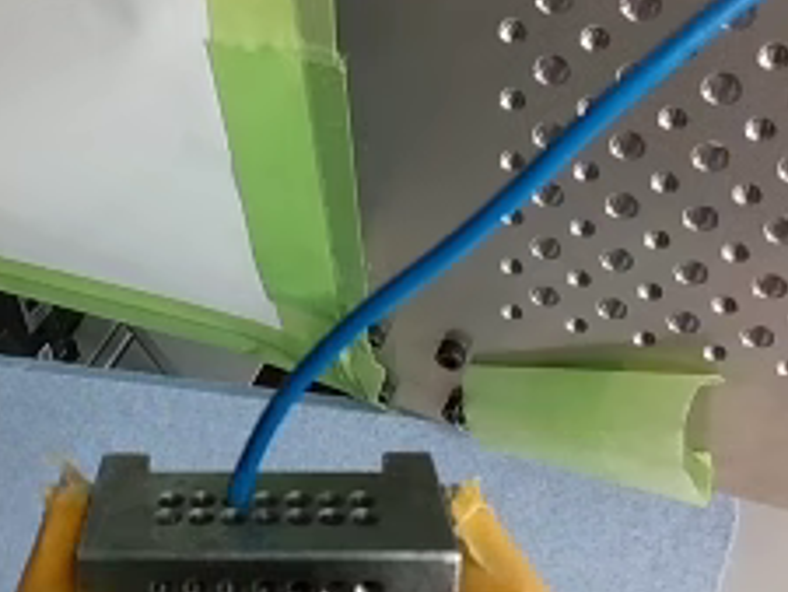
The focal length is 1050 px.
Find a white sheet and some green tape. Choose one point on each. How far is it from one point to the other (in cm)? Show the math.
White sheet: at (15, 134), depth: about 39.2 cm
Green tape: at (611, 425), depth: about 34.0 cm
Difference across the image: about 22.9 cm
Depth difference = 39.2 - 34.0 = 5.2 cm
Total distance = sqrt(difference across the image^2 + depth difference^2) = sqrt(22.9^2 + 5.2^2) = 23.5 cm
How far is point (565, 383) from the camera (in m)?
0.35
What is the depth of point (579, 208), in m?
0.29
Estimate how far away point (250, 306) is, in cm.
40.7
